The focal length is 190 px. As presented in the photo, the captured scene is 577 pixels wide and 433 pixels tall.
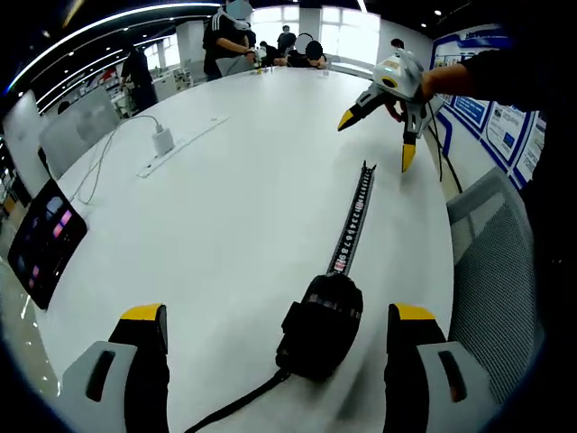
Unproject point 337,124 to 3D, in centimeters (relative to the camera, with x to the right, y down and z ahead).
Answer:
(14.8, -26.3, 46.4)

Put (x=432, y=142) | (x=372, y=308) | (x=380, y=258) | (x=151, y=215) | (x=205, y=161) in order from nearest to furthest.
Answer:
(x=372, y=308) < (x=380, y=258) < (x=151, y=215) < (x=205, y=161) < (x=432, y=142)

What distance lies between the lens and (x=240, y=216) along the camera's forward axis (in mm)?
256

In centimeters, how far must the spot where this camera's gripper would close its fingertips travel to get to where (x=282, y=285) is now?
8.7

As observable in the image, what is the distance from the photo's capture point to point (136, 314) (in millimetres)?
71

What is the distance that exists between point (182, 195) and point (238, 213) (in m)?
0.109

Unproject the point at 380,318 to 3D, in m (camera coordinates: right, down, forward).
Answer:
(0.108, 0.110, 0.171)

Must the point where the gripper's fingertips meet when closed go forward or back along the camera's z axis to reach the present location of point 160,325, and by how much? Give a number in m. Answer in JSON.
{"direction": "back", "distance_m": 0.043}

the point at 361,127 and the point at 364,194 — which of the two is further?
the point at 361,127

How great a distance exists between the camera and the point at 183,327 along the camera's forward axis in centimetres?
16.0

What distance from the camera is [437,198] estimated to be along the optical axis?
302 millimetres

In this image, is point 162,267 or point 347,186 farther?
point 347,186

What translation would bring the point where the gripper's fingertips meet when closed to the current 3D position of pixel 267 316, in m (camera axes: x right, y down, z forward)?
(-0.020, 0.040, 0.062)

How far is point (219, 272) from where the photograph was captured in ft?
0.670

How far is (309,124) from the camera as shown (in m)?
0.448

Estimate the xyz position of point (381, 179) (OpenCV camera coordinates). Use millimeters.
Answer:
(186, -78, 323)

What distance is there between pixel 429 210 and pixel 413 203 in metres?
0.040

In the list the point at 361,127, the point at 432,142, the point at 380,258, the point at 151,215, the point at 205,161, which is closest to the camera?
the point at 380,258

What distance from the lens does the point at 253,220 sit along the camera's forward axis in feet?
0.832

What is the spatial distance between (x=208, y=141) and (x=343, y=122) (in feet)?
0.977

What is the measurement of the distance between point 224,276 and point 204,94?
2.918 ft

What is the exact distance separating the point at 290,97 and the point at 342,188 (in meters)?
0.516

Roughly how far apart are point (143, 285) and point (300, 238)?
8.40 inches

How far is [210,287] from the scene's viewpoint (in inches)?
7.57

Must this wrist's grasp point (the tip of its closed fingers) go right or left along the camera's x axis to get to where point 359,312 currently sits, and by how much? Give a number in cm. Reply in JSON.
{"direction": "right", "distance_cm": 4.5}

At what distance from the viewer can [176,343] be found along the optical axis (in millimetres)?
147

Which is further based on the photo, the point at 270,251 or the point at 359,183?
the point at 359,183
